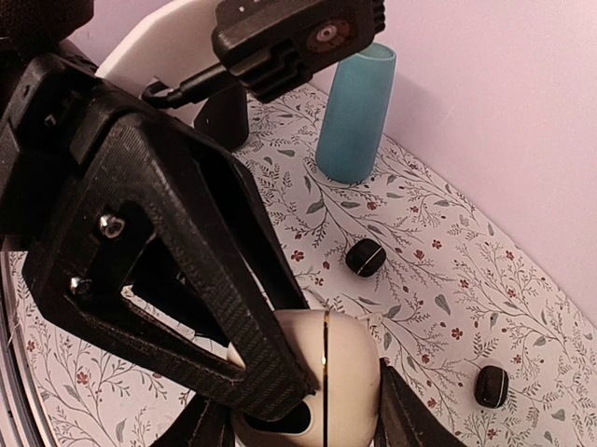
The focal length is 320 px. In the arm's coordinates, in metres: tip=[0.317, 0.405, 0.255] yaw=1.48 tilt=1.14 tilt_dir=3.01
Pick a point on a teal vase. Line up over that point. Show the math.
Teal vase: pixel (364, 81)
Spot straight below the gripper: (303, 384)
Offset right in the picture ≈ 0.089 m
Offset up in the picture ≈ 0.354 m
Picture right, in the arm's axes = (cos(yaw), sin(yaw)) = (cos(1.48), sin(1.48)) = (0.091, 0.996)
Picture up, in the arm's axes = (-sin(yaw), cos(yaw)) = (-0.996, 0.091)
Move = offset right × picture right + offset up × picture up = 0.089 × (0.091, 0.996) + 0.354 × (-0.996, 0.091) = (-0.344, 0.121) m
Goal = tip + move = (0.317, 0.405) + (-0.344, 0.121) = (-0.027, 0.526) m
Distance to move = √((-0.344)² + 0.121²) = 0.365 m
Lined up already (within 0.02 m)? 0.365 ≥ 0.02, so no
